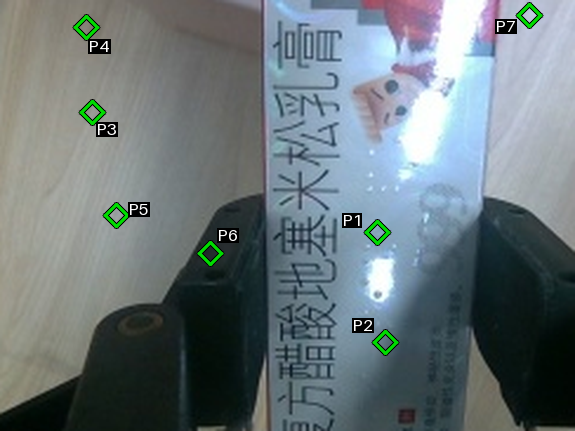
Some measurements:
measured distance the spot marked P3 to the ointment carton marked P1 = 24.6 cm
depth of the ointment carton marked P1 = 9.1 cm
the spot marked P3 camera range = 29.5 cm
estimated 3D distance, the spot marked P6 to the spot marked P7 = 25.1 cm
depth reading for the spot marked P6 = 8.3 cm
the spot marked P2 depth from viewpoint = 9.5 cm
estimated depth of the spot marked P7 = 26.1 cm
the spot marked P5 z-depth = 30.1 cm
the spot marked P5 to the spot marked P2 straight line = 23.7 cm
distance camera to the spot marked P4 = 28.9 cm
